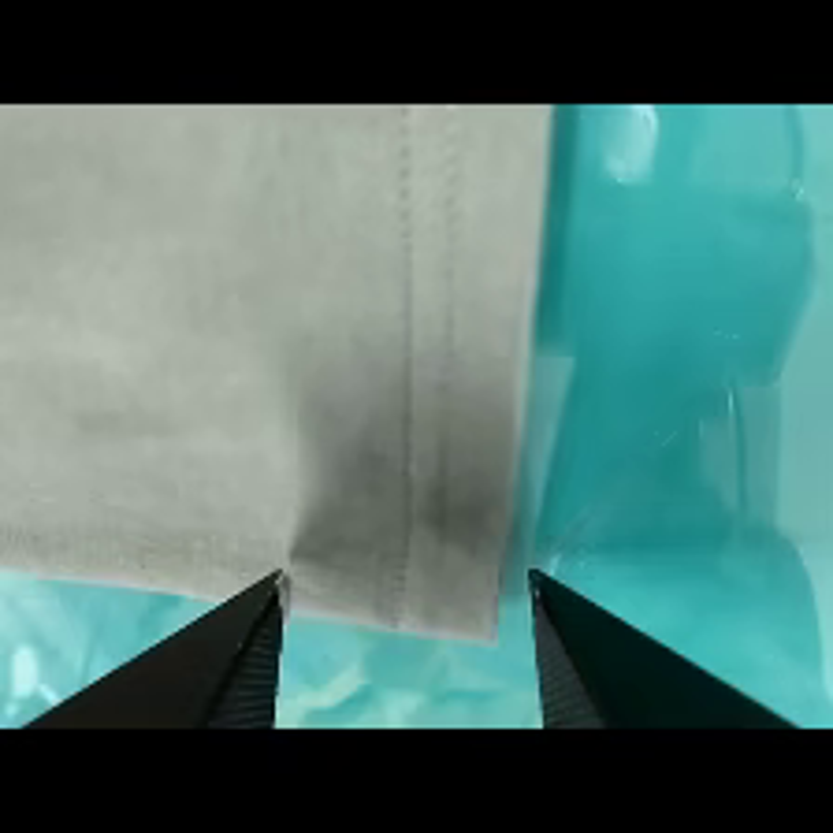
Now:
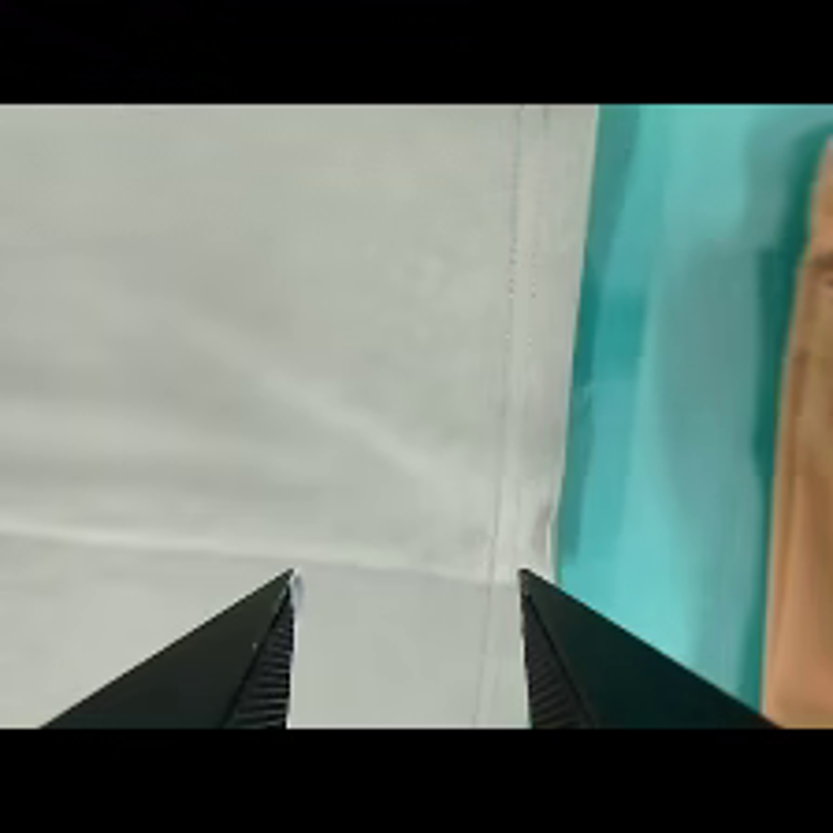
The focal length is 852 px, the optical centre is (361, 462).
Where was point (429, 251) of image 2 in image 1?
out of view
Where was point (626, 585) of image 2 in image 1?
out of view
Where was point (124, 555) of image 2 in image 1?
out of view
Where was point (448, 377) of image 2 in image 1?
out of view
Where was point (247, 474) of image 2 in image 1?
out of view
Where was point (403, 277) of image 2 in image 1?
out of view
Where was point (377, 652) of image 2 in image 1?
out of view
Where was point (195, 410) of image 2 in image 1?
out of view
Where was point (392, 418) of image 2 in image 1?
out of view
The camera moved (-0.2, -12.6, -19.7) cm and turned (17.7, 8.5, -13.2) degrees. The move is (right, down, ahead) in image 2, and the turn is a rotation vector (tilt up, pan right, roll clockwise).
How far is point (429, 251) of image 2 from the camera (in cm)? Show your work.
Same point in image 1: out of view, so can't triangulate
Estimated depth ~ 24.8 cm
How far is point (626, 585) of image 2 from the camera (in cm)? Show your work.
Same point in image 1: out of view, so can't triangulate
Estimated depth ~ 27.9 cm
